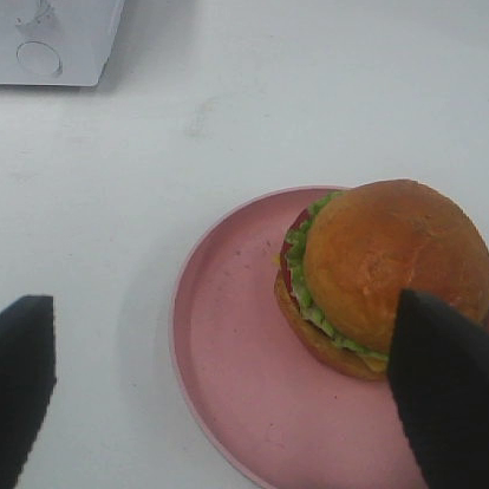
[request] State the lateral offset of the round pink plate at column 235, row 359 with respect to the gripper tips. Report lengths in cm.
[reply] 1.2 to the right
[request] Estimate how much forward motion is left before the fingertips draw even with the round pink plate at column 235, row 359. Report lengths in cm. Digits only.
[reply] 20.4
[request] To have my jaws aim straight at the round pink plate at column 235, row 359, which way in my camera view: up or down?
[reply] down
